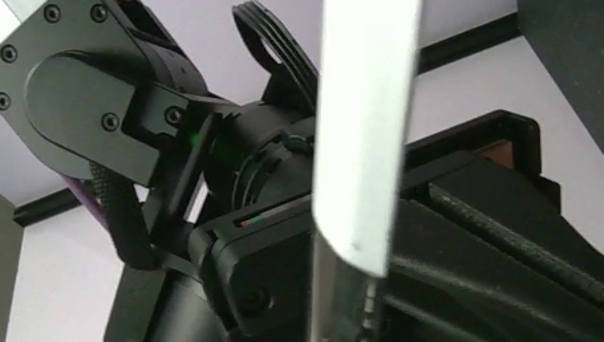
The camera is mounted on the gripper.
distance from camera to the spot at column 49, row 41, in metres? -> Around 0.209 m.
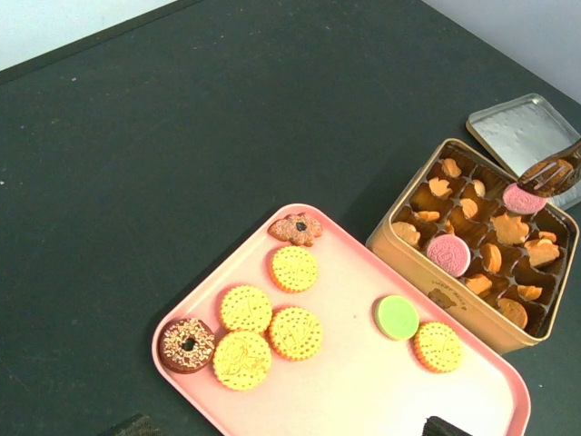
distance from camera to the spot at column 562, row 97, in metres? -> Around 0.700 m.
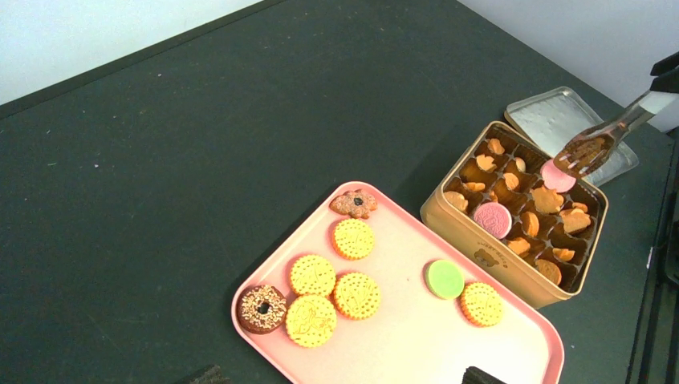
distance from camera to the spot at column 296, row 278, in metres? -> Around 0.343 m.
